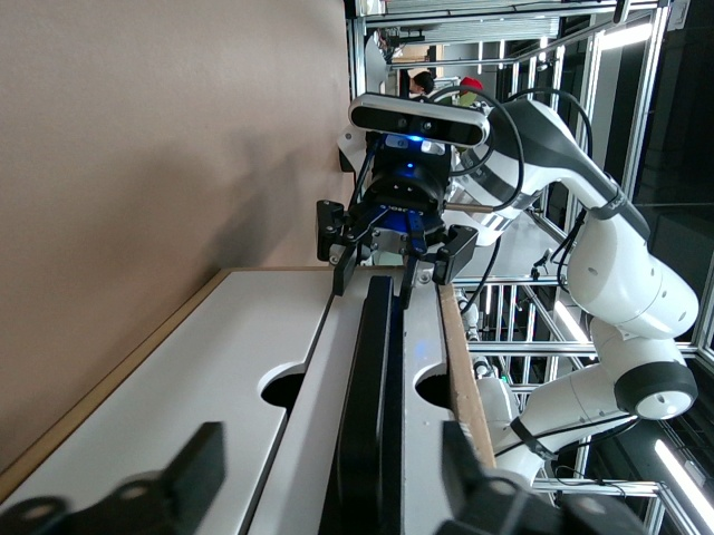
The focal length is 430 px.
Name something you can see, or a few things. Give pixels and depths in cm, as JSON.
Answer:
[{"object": "bar", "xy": [367, 424], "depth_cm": 15.7}]

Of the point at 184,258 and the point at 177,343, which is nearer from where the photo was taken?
the point at 177,343

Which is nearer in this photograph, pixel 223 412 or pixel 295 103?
pixel 223 412

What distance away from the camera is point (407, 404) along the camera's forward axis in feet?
0.711

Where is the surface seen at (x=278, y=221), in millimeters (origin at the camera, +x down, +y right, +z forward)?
(-71, -113, 596)

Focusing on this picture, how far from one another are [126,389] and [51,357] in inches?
1.77

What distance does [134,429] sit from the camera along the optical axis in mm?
218

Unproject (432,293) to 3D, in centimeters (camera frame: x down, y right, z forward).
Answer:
(1.6, 5.5, 33.2)

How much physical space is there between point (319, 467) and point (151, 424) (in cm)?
9.9

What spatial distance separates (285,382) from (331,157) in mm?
840

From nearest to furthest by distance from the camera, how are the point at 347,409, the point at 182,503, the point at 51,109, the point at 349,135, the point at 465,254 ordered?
the point at 182,503 < the point at 347,409 < the point at 51,109 < the point at 465,254 < the point at 349,135

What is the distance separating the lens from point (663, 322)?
0.552 meters

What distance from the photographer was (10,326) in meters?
0.193

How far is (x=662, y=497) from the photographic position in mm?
1673

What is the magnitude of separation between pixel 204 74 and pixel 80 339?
0.258 meters

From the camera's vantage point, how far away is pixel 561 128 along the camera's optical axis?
49.4 cm

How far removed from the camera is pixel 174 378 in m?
0.256

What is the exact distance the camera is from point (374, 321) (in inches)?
8.99
